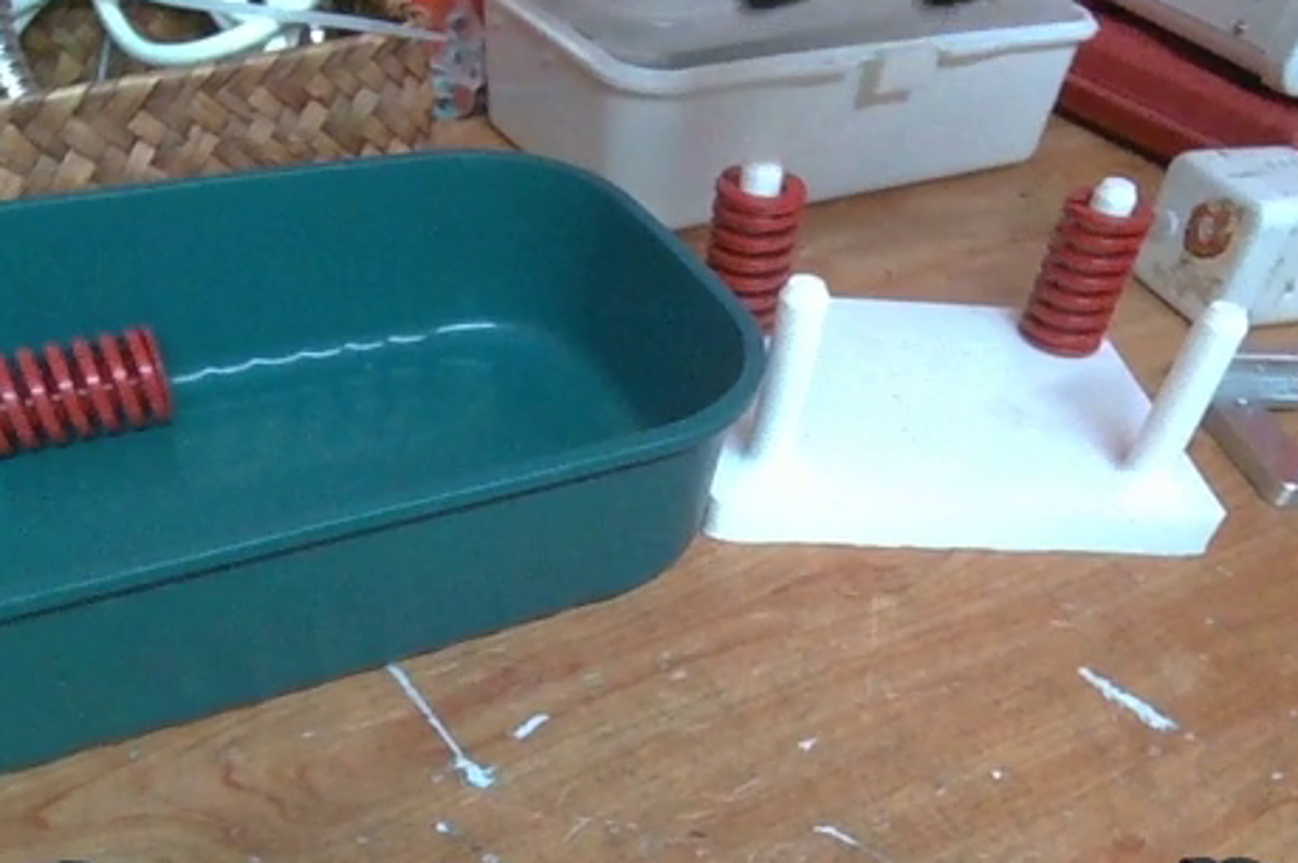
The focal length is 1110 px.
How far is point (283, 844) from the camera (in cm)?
24.0
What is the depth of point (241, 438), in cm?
33.5
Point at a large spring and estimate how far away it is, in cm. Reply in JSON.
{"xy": [102, 387], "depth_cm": 31.7}
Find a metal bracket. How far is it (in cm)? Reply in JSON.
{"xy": [1268, 382], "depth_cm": 40.1}
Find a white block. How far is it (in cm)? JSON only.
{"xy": [941, 432], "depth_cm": 35.2}
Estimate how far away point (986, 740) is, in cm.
27.8
